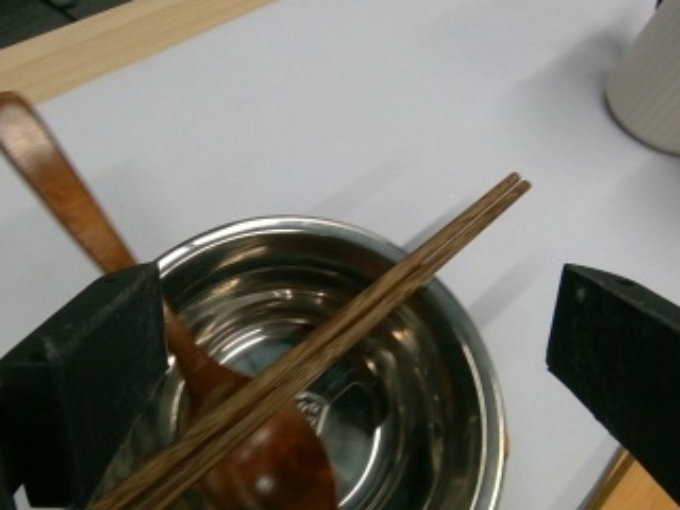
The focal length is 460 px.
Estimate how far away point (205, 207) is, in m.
0.239
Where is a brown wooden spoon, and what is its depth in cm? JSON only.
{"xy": [275, 472], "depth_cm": 16.0}
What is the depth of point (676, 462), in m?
0.070
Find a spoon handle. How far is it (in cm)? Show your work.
Position in the image: (11, 122)
Edge pixels: (39, 196), (73, 170)
Span in pixels = sqrt((73 - 39)**2 + (196 - 170)**2) = 43 px
Actual span ~ 1.3 cm
Depth = focal length * actual span / span in pixels = 460 * 1.3 / 43 = 13.9 cm
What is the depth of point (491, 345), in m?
0.213
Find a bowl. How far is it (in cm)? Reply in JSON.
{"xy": [402, 409], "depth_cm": 18.0}
